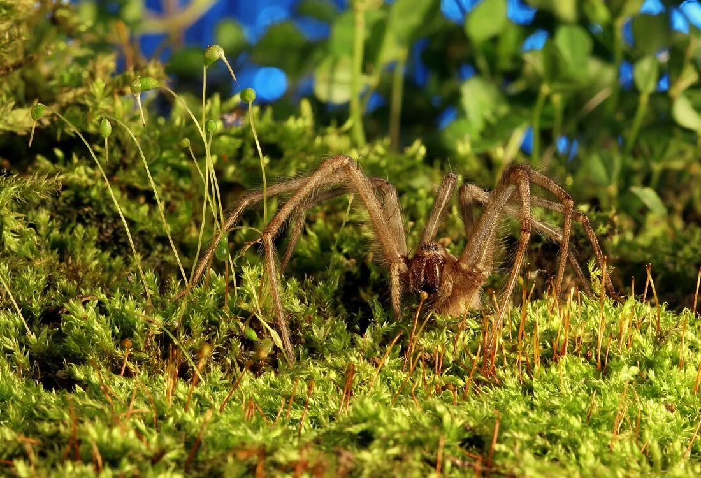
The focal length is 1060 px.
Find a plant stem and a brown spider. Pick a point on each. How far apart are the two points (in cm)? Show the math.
Plant stem: pixel (209, 166), depth ≈ 14.6 cm
Brown spider: pixel (431, 257), depth ≈ 14.1 cm
Offset in the image plane ≈ 3.3 cm
Depth offset = 14.6 − 14.1 = 0.5 cm
Straight-line distance = √(offset in the image plane² + depth offset²) = √(3.3² + 0.5²) = 3.3 cm
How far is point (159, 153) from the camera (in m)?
0.16
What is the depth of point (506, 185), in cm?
13.6
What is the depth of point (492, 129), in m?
0.19
